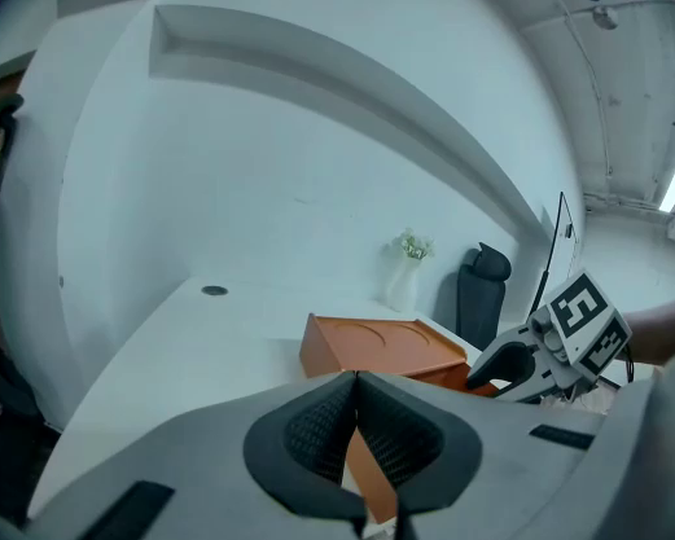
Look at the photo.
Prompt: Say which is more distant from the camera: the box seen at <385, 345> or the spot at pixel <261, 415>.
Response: box seen at <385, 345>

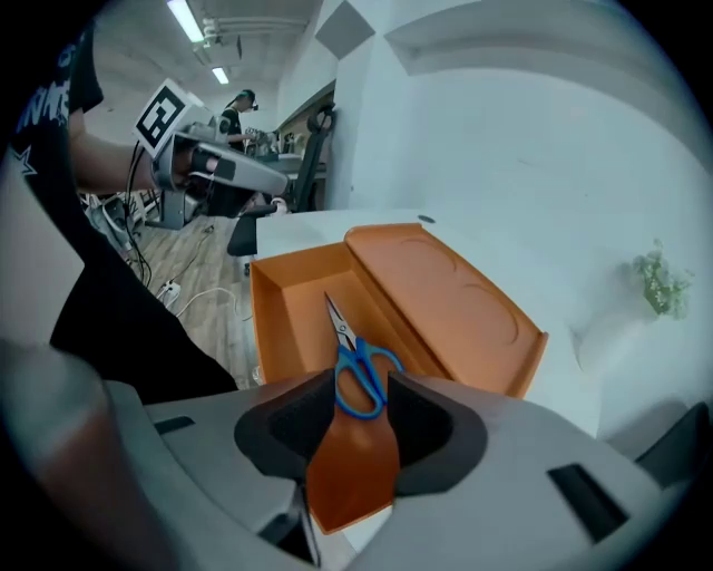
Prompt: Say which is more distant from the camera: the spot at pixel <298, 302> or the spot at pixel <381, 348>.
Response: spot at pixel <298, 302>

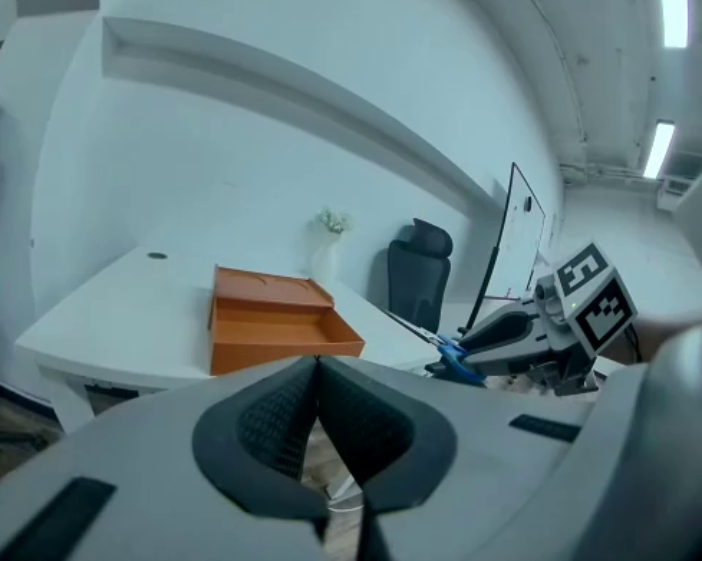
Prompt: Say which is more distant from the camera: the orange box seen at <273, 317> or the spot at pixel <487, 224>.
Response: spot at pixel <487, 224>

